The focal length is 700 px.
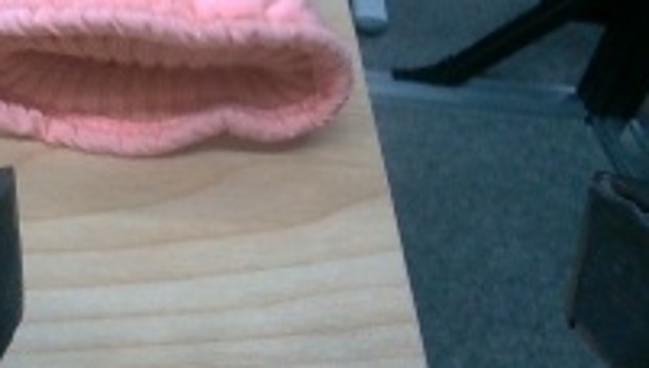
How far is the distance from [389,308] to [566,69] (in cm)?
135.5

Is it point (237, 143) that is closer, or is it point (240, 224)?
point (240, 224)

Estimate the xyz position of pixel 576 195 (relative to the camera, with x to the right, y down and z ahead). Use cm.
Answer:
(39.0, 1.7, 117.1)

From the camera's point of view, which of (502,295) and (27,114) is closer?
(27,114)

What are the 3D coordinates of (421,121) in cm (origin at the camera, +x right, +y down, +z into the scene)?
(16.1, -10.8, 123.9)

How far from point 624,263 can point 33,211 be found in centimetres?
12.8

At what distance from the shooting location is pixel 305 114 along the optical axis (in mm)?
186

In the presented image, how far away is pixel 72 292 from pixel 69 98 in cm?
5.6

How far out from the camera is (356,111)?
211 millimetres

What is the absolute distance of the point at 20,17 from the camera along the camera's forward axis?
0.149 metres

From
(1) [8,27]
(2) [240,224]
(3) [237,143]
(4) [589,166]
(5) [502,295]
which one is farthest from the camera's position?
(4) [589,166]

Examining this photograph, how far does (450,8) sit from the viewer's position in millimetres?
1550

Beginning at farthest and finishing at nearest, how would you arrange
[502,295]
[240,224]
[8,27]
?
[502,295] → [240,224] → [8,27]

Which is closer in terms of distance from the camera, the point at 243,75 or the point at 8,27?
the point at 8,27

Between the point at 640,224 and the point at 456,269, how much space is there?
0.938m

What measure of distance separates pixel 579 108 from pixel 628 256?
131.9cm

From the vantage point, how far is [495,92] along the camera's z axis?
52.03 inches

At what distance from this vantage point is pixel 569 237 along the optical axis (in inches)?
43.25

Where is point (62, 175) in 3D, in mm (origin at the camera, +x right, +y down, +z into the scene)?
(-67, -2, 172)

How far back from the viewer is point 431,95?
51.28 inches

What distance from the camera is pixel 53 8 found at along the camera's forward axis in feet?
0.493

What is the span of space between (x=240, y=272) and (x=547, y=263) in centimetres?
95.2

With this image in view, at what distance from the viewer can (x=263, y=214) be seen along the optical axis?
0.174 meters
